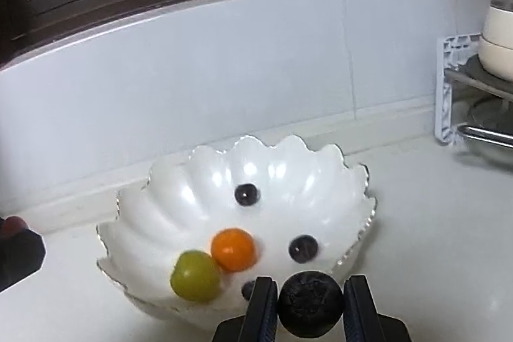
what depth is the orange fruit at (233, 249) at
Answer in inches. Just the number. 14.0
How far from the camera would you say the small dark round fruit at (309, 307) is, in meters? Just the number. 0.111
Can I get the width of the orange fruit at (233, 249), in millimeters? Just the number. 44
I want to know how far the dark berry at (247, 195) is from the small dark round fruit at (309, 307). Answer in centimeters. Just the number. 35.7
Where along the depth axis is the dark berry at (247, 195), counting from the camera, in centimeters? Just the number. 45.9
